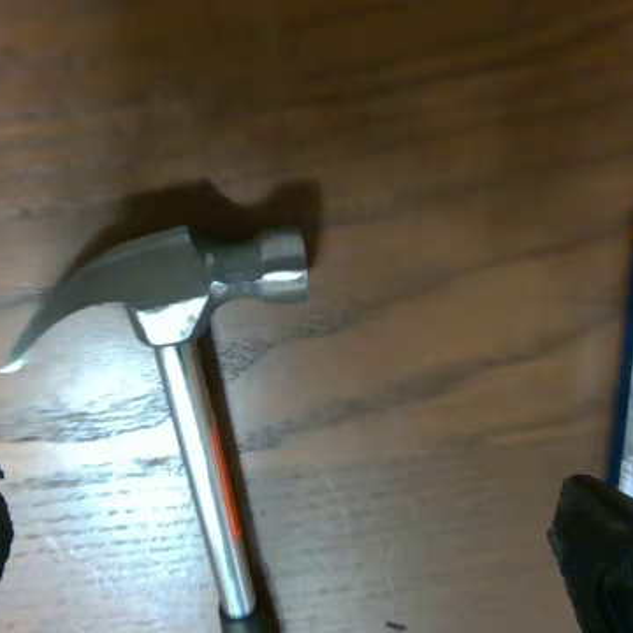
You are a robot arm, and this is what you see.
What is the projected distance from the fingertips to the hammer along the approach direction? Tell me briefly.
Still 3.4 cm.
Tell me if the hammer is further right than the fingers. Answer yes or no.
no
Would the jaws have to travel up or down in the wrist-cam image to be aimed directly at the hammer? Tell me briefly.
Up, toward the hammer.
